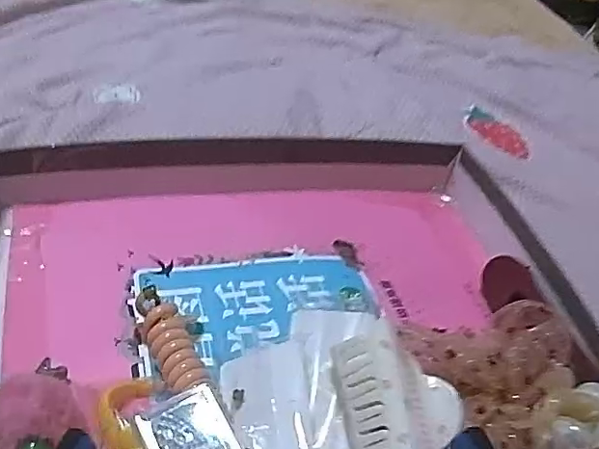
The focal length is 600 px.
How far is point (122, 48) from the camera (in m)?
0.453
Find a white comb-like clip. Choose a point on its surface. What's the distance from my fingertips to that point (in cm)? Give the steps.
Where the fingertips would meet: pixel (268, 447), depth: about 13.1 cm
White comb-like clip: pixel (380, 389), depth: about 22.0 cm
Forward = object depth - fingertip depth = 22.0 - 13.1 = 8.9 cm
Right of the fingertips: about 4.2 cm
Down from the fingertips: about 0.2 cm
Distance = sqrt(forward^2 + right^2 + down^2) = sqrt(8.9^2 + 4.2^2 + 0.2^2) = 9.8 cm
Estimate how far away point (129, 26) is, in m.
0.484
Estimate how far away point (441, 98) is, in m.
0.493
